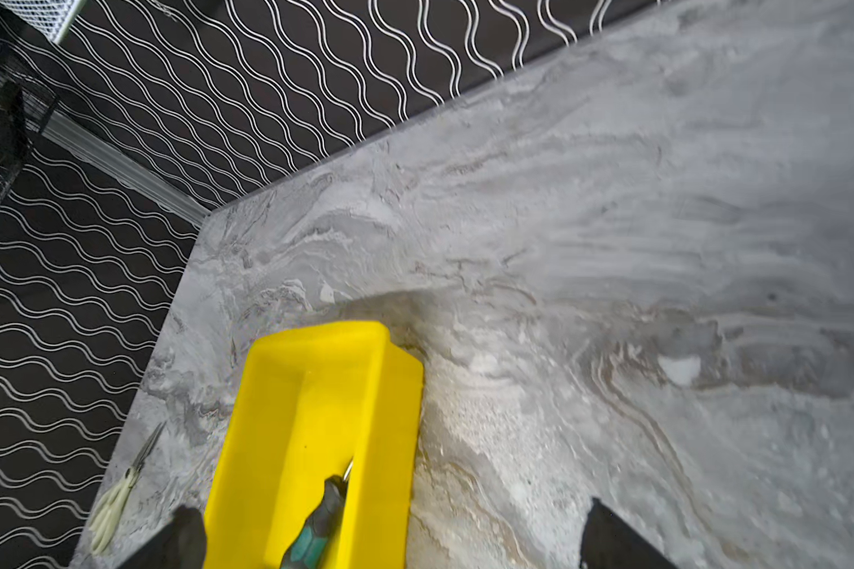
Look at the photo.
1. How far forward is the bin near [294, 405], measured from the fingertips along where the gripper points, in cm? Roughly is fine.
27 cm.
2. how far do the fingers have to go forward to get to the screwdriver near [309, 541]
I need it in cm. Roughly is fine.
14 cm.
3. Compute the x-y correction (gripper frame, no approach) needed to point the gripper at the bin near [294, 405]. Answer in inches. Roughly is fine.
4 in to the left / 7 in down.
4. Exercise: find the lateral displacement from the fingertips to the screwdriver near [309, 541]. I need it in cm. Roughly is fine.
7 cm to the left.
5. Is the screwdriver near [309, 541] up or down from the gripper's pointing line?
Down.
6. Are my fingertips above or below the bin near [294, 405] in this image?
Below.
